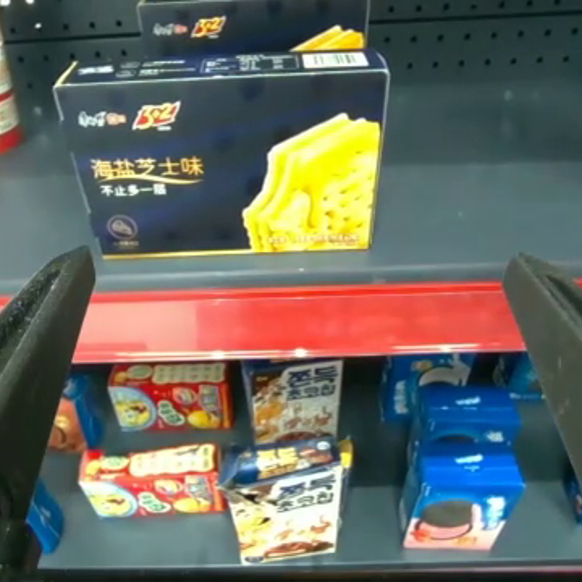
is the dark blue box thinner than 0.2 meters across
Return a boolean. True
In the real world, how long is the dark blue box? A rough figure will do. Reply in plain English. Roughly 0.16 meters at its longest.
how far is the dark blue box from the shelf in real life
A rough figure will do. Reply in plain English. That's roughly 0.19 meters.
